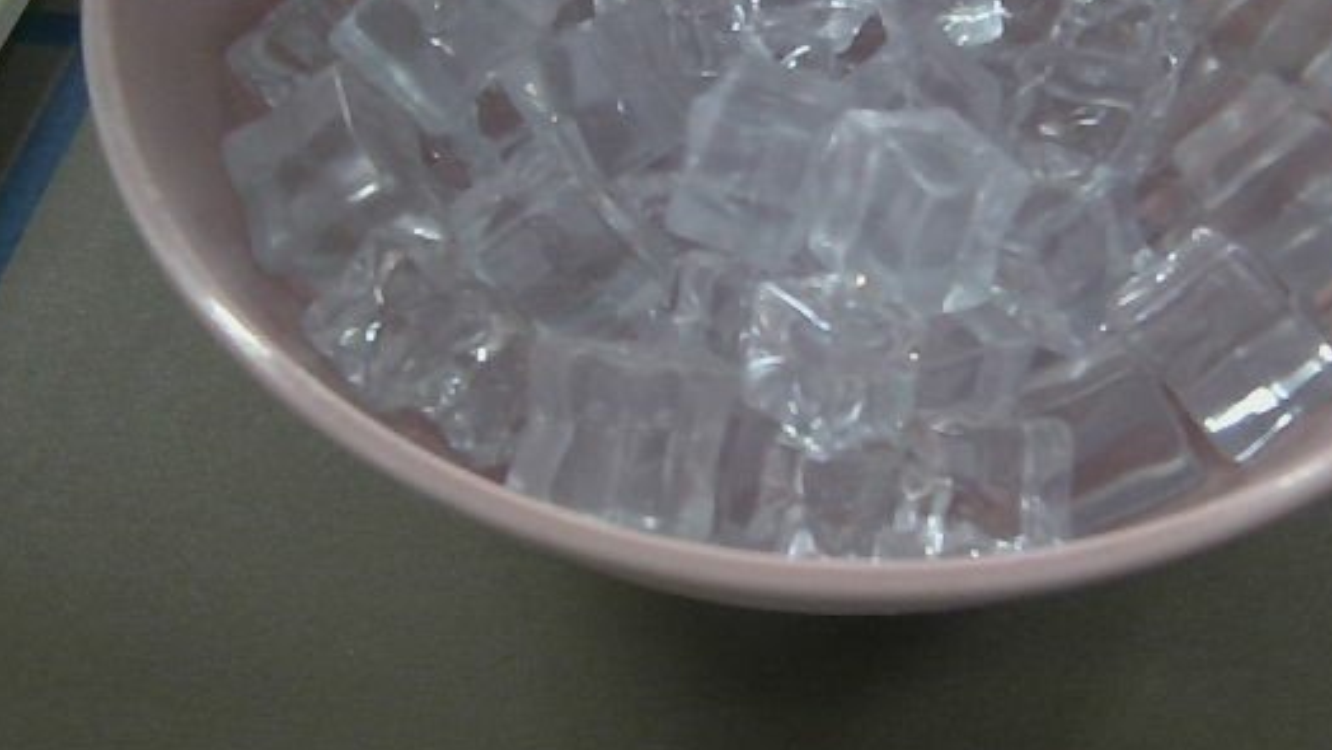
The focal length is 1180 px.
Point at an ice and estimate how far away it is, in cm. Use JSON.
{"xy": [1244, 354], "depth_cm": 16.1}
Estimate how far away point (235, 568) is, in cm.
20.9
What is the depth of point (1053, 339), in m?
0.169
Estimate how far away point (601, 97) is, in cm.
18.2
